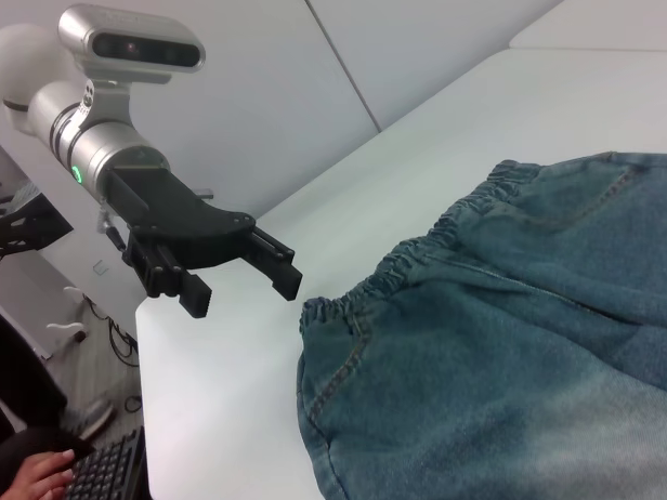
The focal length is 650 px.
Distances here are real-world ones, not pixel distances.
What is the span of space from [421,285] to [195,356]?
26.1cm

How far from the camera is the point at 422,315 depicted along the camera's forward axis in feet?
1.55

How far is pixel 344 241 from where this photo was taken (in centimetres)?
66.5

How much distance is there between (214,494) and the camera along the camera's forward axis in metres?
0.46

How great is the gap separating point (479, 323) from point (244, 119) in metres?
0.49

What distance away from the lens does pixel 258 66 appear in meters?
0.80

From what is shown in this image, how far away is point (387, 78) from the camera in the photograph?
2.822 ft

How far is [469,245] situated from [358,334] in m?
0.11

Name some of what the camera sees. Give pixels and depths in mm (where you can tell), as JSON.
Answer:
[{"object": "keyboard", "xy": [104, 479]}, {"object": "waistband", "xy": [419, 258], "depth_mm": 517}]

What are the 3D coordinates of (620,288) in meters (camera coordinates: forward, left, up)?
(0.384, -0.168, -0.022)

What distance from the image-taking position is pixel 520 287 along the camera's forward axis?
43.2cm

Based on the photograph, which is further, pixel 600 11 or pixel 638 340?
pixel 600 11

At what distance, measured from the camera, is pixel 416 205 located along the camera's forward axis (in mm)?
644

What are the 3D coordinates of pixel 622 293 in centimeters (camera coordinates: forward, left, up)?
(38.1, -16.7, -2.5)

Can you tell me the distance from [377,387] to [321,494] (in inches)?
3.11

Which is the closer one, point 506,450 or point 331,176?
point 506,450

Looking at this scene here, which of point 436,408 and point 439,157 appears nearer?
point 436,408

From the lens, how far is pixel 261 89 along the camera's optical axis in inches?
31.98
